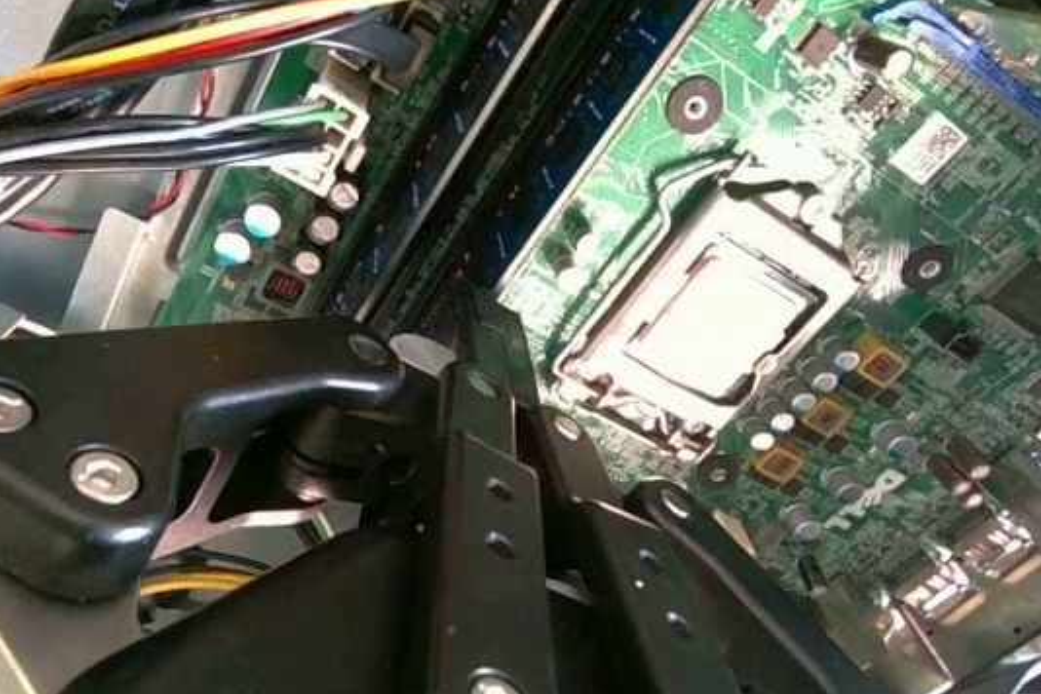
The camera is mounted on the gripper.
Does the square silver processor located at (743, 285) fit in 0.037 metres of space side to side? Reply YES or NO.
NO

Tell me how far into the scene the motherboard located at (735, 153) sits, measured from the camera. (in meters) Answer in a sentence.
The motherboard located at (735, 153) sits about 0.168 metres away.

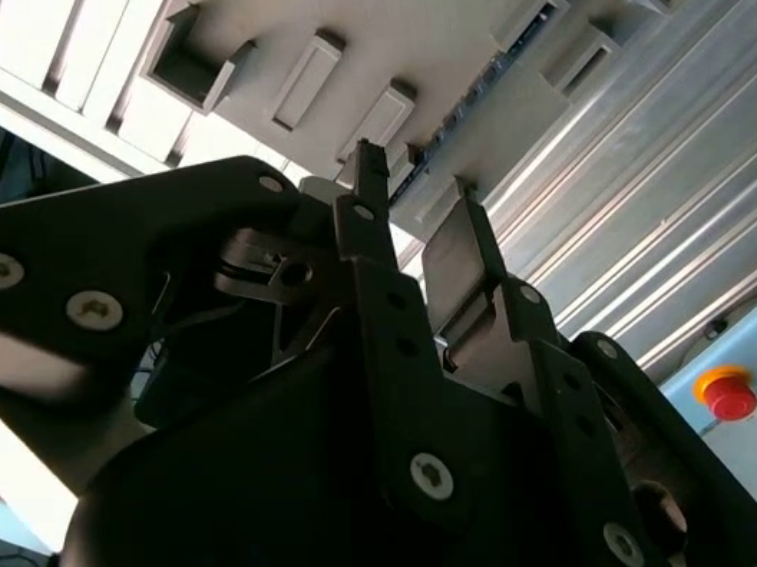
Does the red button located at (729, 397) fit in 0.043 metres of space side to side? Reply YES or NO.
YES

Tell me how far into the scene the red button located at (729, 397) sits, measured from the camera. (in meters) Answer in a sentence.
The red button located at (729, 397) sits about 0.363 metres away.

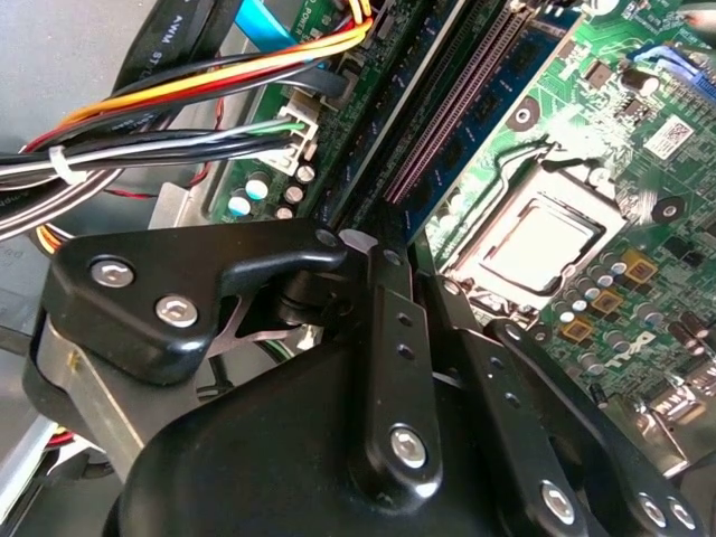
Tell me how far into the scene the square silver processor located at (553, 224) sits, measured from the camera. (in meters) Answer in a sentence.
The square silver processor located at (553, 224) sits about 0.169 metres away.

